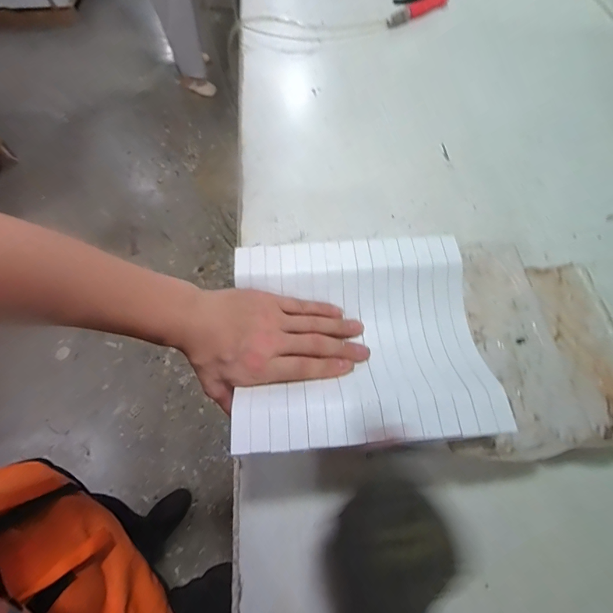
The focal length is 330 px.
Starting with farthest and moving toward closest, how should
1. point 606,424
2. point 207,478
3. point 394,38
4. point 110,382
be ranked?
1. point 110,382
2. point 207,478
3. point 394,38
4. point 606,424

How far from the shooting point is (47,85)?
1984mm

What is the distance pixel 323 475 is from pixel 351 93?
27.90 inches

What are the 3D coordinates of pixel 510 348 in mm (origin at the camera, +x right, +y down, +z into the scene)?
(208, 43, 336)

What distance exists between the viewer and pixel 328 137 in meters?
0.631

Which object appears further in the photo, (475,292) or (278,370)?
(475,292)

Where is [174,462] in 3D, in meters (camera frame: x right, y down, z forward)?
(-0.473, 0.559, 1.182)

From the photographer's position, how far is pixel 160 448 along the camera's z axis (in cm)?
120.1

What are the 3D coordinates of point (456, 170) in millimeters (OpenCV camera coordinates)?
(273, -247, 600)

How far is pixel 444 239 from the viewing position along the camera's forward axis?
0.342 meters

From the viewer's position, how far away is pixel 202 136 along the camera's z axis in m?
1.912

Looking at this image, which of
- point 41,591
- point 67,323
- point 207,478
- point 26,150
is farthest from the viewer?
point 26,150

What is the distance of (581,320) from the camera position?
0.379m

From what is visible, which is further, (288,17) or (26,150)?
(26,150)

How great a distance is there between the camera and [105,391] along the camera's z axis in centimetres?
127.5

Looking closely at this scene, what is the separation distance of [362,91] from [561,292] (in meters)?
0.553

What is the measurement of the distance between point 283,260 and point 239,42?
2.321 ft

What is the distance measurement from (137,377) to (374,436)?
126.8 cm

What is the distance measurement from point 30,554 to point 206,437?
2.701 feet

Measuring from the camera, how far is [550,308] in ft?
1.274

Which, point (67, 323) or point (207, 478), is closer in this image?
point (67, 323)

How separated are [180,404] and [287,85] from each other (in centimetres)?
111.9

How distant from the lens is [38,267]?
222mm
